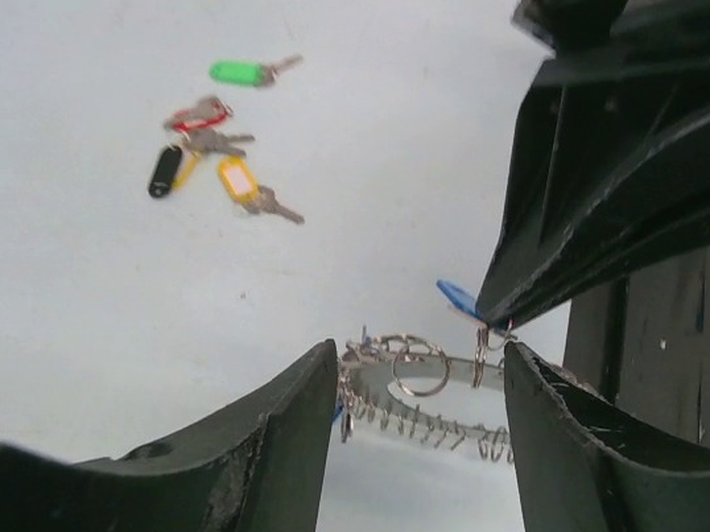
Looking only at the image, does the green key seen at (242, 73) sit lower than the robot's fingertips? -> No.
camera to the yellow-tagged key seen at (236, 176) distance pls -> 42.8 cm.
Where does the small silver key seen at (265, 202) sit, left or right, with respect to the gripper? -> Left.
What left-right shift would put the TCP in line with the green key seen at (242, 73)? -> Left: 16.3 cm.
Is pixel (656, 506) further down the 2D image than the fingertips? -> Yes.
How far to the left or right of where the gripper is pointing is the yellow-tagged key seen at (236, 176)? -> Left: 15.3 cm.
